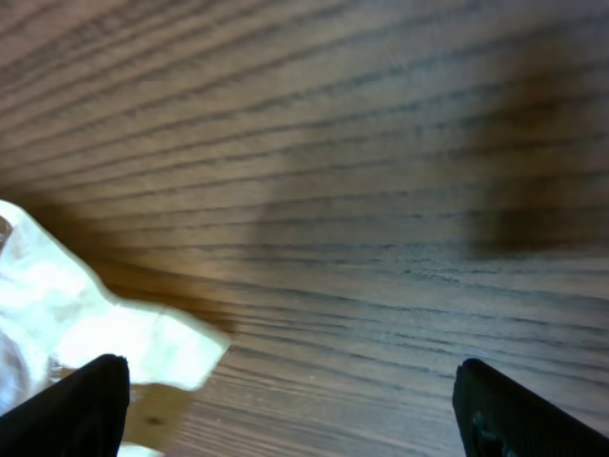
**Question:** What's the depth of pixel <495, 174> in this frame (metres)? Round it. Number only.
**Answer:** 0.11

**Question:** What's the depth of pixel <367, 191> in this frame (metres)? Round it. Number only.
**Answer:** 0.12

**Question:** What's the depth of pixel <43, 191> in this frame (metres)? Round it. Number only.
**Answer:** 0.17

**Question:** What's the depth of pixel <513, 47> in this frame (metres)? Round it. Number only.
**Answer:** 0.10

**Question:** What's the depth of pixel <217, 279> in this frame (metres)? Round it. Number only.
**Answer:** 0.16

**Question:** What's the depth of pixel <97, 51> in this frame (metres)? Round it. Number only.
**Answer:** 0.14

